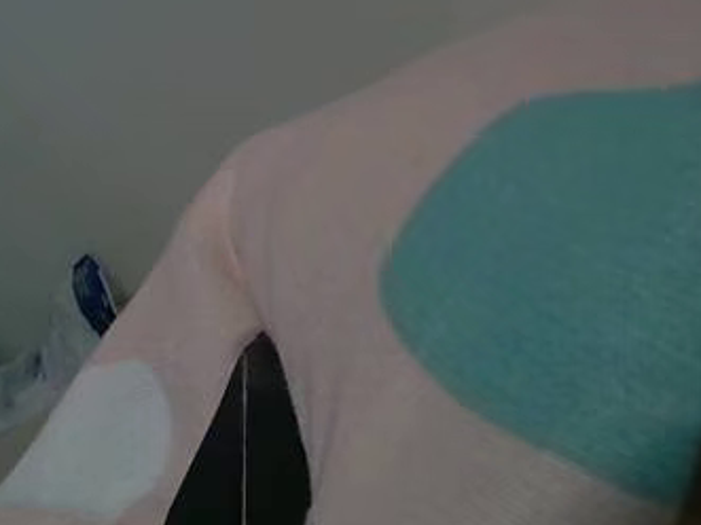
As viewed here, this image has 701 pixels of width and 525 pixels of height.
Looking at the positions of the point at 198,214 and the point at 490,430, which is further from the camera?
the point at 198,214

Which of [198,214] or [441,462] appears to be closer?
[441,462]

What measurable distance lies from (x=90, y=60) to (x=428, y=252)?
827 millimetres

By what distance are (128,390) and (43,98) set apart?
0.80 metres

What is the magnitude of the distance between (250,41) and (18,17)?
232 mm

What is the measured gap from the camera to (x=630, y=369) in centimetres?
5.7

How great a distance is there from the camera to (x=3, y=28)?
81.1cm

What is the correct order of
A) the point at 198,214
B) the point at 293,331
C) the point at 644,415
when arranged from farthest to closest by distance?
1. the point at 198,214
2. the point at 293,331
3. the point at 644,415

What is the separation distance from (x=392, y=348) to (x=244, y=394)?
0.03 metres

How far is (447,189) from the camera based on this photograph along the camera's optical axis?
65mm

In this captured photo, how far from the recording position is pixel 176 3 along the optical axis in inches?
30.95

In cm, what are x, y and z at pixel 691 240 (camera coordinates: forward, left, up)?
(5.7, -2.1, 0.1)

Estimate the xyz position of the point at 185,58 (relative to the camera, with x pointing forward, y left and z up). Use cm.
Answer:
(81.5, 15.9, 19.8)

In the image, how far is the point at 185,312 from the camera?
0.396 ft

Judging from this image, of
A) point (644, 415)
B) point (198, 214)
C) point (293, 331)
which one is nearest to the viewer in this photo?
point (644, 415)

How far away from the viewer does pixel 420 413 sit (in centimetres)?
6.3

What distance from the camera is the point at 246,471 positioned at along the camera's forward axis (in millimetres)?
78

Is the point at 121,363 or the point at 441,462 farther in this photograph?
the point at 121,363

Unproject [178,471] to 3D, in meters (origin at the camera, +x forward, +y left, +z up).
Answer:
(0.109, 0.022, -0.026)

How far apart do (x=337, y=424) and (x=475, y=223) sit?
0.066 feet

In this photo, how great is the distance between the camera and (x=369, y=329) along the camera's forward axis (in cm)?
6.8

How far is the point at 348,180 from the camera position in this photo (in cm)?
8.2
